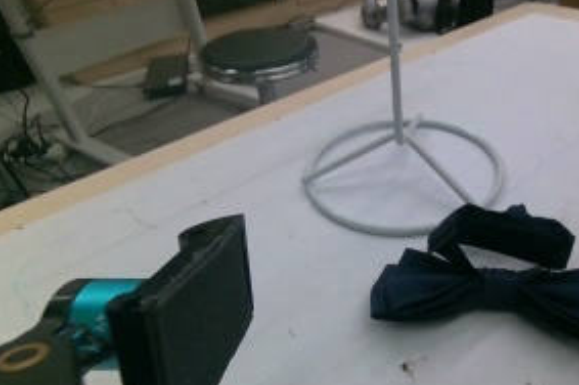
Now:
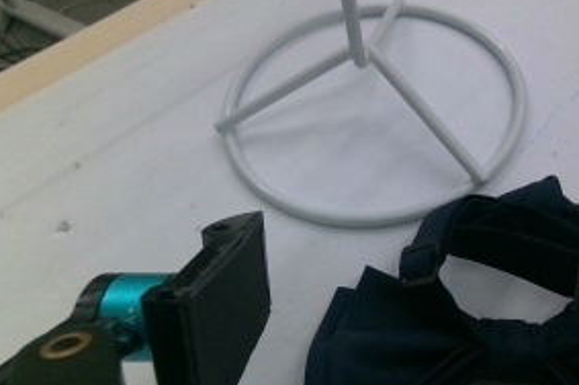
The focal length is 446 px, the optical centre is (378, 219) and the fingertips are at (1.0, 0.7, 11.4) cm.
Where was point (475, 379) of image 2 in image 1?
[477, 303]
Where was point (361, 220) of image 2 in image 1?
[400, 230]
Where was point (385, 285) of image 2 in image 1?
[419, 256]
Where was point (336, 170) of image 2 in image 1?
[382, 206]
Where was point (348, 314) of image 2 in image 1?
[396, 271]
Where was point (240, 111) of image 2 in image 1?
[318, 171]
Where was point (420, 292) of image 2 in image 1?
[441, 256]
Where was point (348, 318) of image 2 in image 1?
[395, 273]
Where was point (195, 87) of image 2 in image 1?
[284, 161]
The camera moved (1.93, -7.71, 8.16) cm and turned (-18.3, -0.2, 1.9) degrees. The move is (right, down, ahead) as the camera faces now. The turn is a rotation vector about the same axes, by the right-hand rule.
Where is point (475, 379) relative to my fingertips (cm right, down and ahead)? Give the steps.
Match in image 1: (477, 303)
Lens distortion: small
With the camera's turn undone = (477, 303) rotated by (18.3, 0.2, -1.9) degrees = (478, 156)
Parallax in y = 156 − 379 = -223 px
Pixels from centre = 156 − 219 = -63 px
Depth = (focal length × move down − pixels from centre × move ahead) / parallax = (446 × (-7.71) − (-63) × 8.16) / (-223) = (-3438.66 − (-514.08)) / (-223) = -2924.58 / (-223) = 13.1 cm
Right of the camera = (x − centre x) × depth / focal length = (475 − 378) × 13.1 / 446 = 2.8 cm
Down from the camera = (y − centre y) × depth / focal length = (379 − 219) × 13.1 / 446 = 4.7 cm
From the fingertips = (right, down, depth) − fingertips = (2.8, 4.7, 13.1) − (1.0, 0.7, 11.4) = (1.8, 4.0, 1.7) cm
Would closing now pinch that exact spot? no
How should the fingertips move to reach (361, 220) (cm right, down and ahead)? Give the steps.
Match in image 1: (400, 230)
Lens distortion: small
With the camera's turn undone = (400, 230) rotated by (18.3, 0.2, -1.9) degrees = (401, 83)
Parallax in y = 83 − 220 = -137 px
Pixels from centre = 83 − 219 = -136 px
Depth = (focal length × move down − pixels from centre × move ahead) / parallax = (446 × (-7.71) − (-136) × 8.16) / (-137) = (-3438.66 − (-1109.76)) / (-137) = -2328.9 / (-137) = 17.0 cm
Right of the camera = (x − centre x) × depth / focal length = (361 − 378) × 17.0 / 446 = -0.6 cm
Down from the camera = (y − centre y) × depth / focal length = (220 − 219) × 17.0 / 446 = 0.0 cm
From the fingertips = (right, down, depth) − fingertips = (-0.6, 0.0, 17.0) − (1.0, 0.7, 11.4) = (-1.6, -0.7, 5.6) cm
Would closing now pinch that exact spot? no
